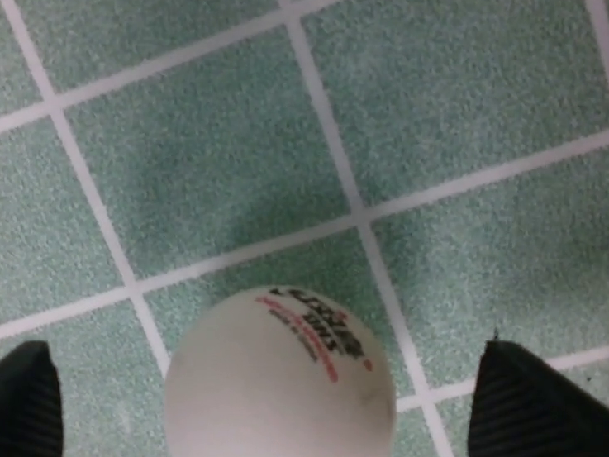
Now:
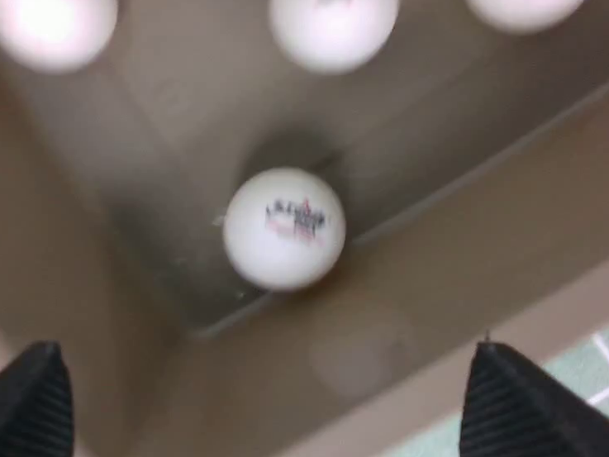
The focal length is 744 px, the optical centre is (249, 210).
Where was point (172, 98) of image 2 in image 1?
out of view
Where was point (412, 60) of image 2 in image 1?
out of view
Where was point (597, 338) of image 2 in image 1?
out of view
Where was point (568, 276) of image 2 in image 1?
out of view
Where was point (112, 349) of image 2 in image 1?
out of view
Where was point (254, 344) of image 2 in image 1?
out of view
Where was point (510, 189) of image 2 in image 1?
out of view
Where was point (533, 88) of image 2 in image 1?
out of view
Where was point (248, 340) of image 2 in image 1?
out of view
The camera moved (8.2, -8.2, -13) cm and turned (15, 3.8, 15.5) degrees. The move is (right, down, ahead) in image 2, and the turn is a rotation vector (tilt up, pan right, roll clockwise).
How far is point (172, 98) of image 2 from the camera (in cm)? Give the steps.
Match in image 1: out of view, so can't triangulate
Depth by eye ≈ 25.9 cm
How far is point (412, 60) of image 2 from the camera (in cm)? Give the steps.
Match in image 1: out of view, so can't triangulate
Depth by eye ≈ 25.7 cm
